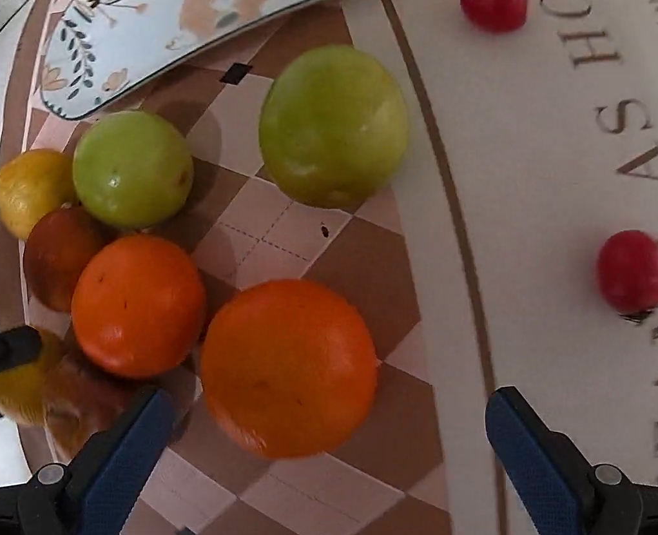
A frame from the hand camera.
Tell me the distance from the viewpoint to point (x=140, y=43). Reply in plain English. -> In camera coordinates, point (x=140, y=43) has a depth of 200 millimetres.
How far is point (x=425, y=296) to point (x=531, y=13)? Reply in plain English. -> Between point (x=425, y=296) and point (x=531, y=13), the distance is 145 millimetres.
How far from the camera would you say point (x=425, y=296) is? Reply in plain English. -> The distance from the camera to point (x=425, y=296) comes out to 153 millimetres.
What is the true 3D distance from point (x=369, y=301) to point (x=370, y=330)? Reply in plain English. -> Point (x=369, y=301) and point (x=370, y=330) are 12 millimetres apart.
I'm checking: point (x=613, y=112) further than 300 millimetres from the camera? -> no
